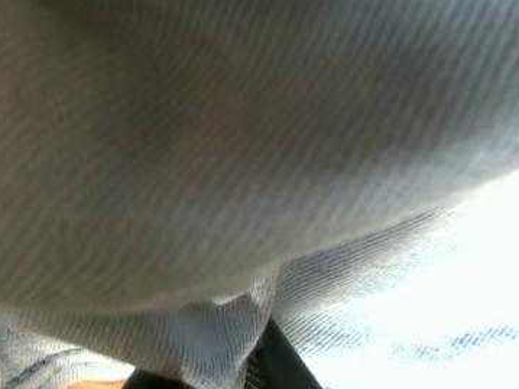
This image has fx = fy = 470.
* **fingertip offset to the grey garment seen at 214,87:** 1 mm left, 56 mm up, 16 mm back
